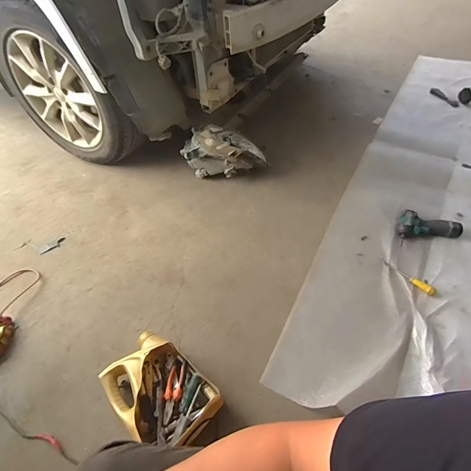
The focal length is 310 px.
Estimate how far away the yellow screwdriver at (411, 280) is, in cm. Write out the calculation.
Edge pixels: (385, 260), (436, 295)
Actual span across the view ≈ 20.0 cm
Span in pixels = sqrt((436 - 385)^2 + (295 - 260)^2) = 62 px
Depth = focal length * actual span / span in pixels = 310 * 20.0 / 62 = 100.0 cm
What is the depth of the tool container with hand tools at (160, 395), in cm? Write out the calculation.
Edge pixels: (114, 362), (194, 441)
Actual span across the view ≈ 29.4 cm
Span in pixels = sqrt((194 - 114)^2 + (441 - 362)^2) = 112 px
Depth = focal length * actual span / span in pixels = 310 * 29.4 / 112 = 81.4 cm
